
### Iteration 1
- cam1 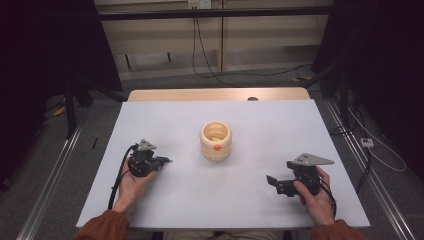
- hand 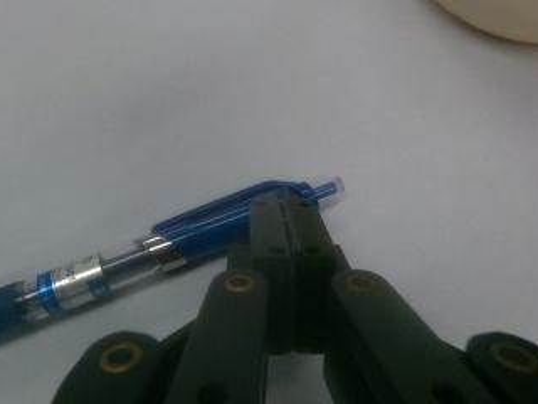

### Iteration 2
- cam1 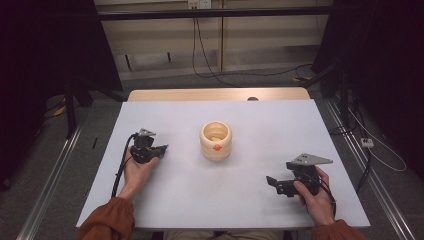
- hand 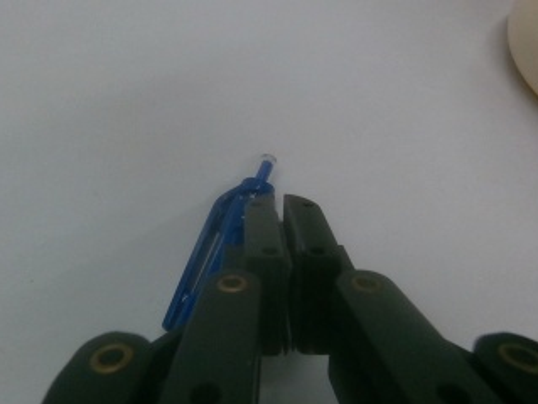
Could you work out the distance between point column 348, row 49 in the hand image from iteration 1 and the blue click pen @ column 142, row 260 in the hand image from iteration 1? 4.7 in
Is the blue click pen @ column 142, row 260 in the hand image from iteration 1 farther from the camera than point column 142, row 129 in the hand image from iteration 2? No
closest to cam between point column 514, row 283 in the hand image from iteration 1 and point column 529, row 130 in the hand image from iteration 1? Point column 514, row 283 in the hand image from iteration 1
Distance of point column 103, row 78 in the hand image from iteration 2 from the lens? 5.2 in
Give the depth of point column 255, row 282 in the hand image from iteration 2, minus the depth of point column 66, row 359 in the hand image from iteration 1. -1.1 in
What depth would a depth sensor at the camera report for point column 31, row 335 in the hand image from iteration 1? 3.8 in
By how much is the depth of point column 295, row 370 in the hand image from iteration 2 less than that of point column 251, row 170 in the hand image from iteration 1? 1.0 in
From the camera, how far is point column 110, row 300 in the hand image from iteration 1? 4.0 in
